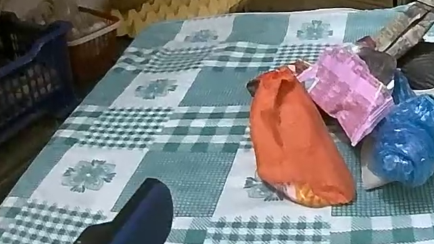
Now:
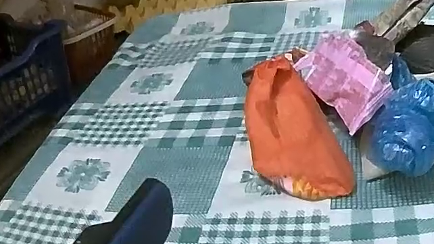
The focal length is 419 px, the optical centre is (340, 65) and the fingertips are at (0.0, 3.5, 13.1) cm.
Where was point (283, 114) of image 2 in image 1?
[287, 124]
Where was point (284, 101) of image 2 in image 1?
[288, 111]
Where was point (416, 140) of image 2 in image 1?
[416, 153]
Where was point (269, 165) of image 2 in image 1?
[272, 171]
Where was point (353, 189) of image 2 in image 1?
[353, 197]
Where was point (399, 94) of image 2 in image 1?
[400, 109]
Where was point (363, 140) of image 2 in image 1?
[364, 151]
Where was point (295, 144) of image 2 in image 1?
[298, 152]
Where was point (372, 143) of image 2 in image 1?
[373, 154]
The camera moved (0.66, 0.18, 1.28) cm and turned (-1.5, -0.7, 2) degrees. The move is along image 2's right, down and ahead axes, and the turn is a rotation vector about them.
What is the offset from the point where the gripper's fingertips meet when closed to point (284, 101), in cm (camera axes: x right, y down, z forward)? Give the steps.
In image 1: (288, 111)
Lens distortion: too large to triangulate
Depth ≈ 33.4 cm
Right of the camera = (x − centre x) × depth ÷ focal length = (284 − 340) × 33.4 ÷ 419 = -4.5 cm
Down from the camera = (y − centre y) × depth ÷ focal length = (101 − 65) × 33.4 ÷ 419 = 2.9 cm
Offset = (right, down, depth) − fingertips = (-4.5, 2.9, 33.4) − (0.0, 3.5, 13.1) = (-4.5, -0.6, 20.3) cm
Between the fingers? no
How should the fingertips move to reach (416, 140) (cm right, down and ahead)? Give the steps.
In image 1: (416, 153)
Lens distortion: small
Without the rotation = (416, 153) rotated by (1.5, 0.7, -2) degrees = (424, 139)
Shift in x = 424 − 416 = 8 px, too small to triangulate
Depth ≈ 23.7 cm
Right of the camera ≈ 4.4 cm
Down from the camera ≈ 4.4 cm
Offset = (right, down, depth) − fingertips = (4.4, 4.4, 23.7) − (0.0, 3.5, 13.1) = (4.4, 0.9, 10.6) cm
Between the fingers? no
